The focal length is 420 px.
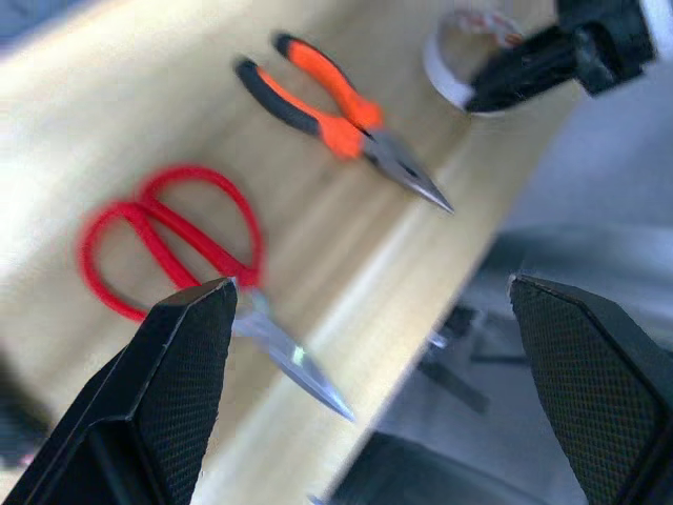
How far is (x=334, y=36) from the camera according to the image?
30.2 centimetres

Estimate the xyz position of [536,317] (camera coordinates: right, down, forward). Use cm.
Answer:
(4.5, 1.4, 9.1)

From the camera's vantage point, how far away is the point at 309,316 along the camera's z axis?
0.24m

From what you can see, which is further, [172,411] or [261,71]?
[261,71]

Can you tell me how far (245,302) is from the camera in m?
0.23

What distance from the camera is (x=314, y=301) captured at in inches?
9.46

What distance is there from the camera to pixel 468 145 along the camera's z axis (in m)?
0.30

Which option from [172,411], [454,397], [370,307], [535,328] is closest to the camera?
[172,411]

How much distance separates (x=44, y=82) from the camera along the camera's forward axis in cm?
24.4

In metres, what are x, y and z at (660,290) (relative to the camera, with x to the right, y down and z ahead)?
(0.230, 0.025, 0.289)

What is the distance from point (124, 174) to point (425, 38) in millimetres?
244

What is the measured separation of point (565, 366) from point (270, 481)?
0.17 meters

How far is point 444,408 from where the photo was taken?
2.938ft

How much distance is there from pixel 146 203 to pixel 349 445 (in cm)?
16.9

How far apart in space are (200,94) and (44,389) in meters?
0.19

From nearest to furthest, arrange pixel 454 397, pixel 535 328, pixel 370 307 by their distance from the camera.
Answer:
pixel 535 328, pixel 370 307, pixel 454 397

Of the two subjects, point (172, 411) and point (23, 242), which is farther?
point (23, 242)

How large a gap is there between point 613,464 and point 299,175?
0.739 feet

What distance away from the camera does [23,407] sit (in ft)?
0.61

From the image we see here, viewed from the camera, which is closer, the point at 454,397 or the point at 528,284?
the point at 528,284

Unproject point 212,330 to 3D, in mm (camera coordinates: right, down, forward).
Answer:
(-26, 16, 87)

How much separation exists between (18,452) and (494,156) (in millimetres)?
323

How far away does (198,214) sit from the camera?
0.24 m
